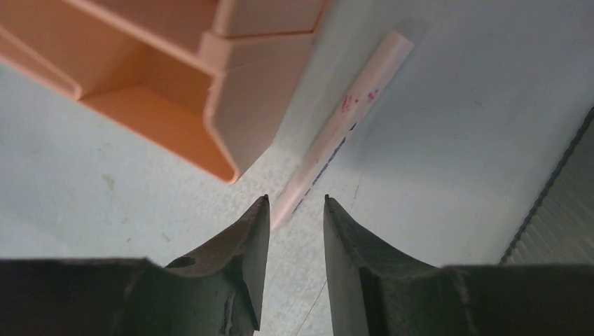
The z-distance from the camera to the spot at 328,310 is 21 centimetres.
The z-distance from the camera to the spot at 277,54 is 9 centimetres.
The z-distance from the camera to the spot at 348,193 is 17 centimetres.
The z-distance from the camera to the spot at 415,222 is 17 centimetres.
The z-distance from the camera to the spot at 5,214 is 27 centimetres.
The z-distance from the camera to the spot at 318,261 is 20 centimetres.
